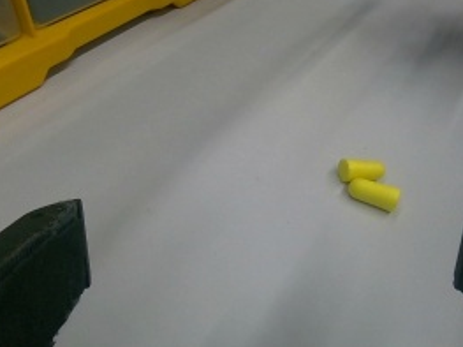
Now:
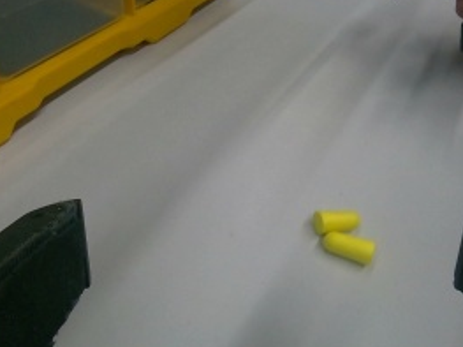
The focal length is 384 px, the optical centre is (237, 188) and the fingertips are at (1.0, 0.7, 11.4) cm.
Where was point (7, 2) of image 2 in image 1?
out of view
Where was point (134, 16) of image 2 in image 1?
out of view
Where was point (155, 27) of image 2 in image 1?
out of view
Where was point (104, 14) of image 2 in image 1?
out of view
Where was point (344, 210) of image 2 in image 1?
[369, 160]
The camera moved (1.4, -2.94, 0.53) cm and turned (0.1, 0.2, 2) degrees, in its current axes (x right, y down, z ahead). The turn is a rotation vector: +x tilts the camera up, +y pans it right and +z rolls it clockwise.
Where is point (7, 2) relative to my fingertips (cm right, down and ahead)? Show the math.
In image 1: out of view, so can't triangulate
Depth by eye ≈ 20.6 cm
Right of the camera ≈ -12.5 cm
Down from the camera ≈ -10.1 cm
Offset = (right, down, depth) − fingertips = (-12.5, -10.1, 20.6) − (1.0, 0.7, 11.4) = (-13.5, -10.8, 9.2) cm
Between the fingers? no
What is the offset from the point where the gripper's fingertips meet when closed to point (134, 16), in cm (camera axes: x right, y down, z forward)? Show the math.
In image 1: out of view, so can't triangulate
Depth by eye ≈ 29.3 cm
Right of the camera = (x − centre x) × depth ÷ focal length = (134 − 237) × 29.3 ÷ 384 = -7.9 cm
Down from the camera = (y − centre y) × depth ÷ focal length = (16 − 188) × 29.3 ÷ 384 = -13.1 cm
Offset = (right, down, depth) − fingertips = (-7.9, -13.1, 29.3) − (1.0, 0.7, 11.4) = (-8.9, -13.8, 17.9) cm
Between the fingers? no
